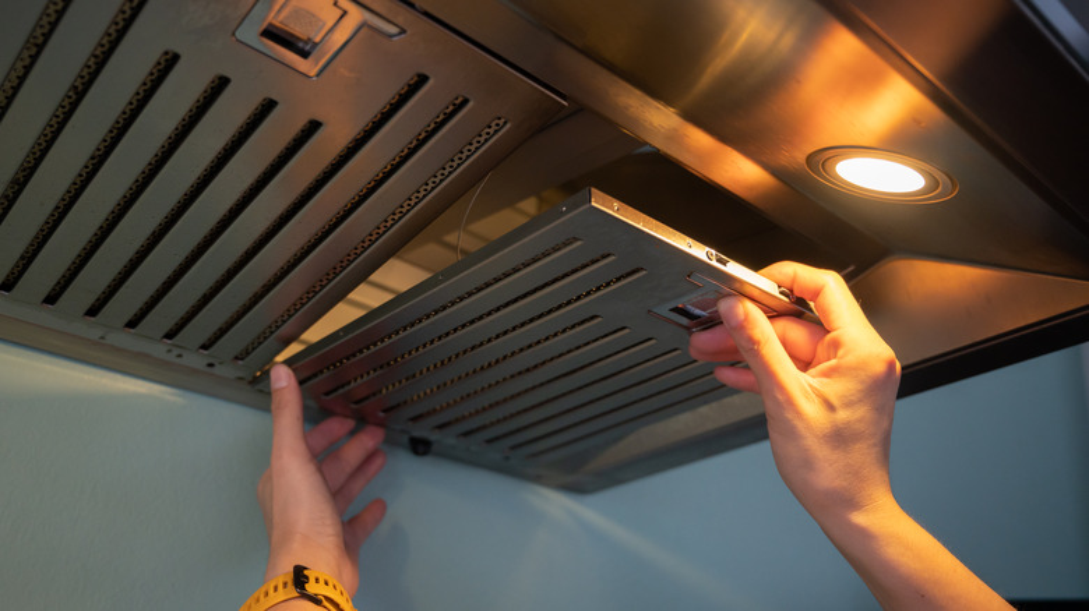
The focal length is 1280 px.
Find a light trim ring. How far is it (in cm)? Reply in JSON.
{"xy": [866, 183], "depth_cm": 64.6}
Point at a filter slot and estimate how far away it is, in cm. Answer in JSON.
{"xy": [374, 232], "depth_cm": 66.5}
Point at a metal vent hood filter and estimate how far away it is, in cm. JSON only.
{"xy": [539, 350], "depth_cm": 72.1}
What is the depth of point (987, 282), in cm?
69.2
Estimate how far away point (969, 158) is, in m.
0.599
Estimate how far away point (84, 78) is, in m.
0.567
